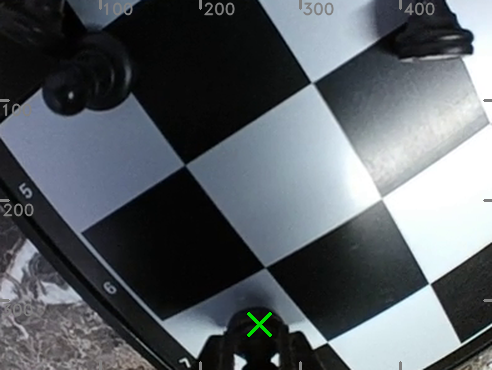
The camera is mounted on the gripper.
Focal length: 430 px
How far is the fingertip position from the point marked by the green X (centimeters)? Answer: 0.6 centimetres
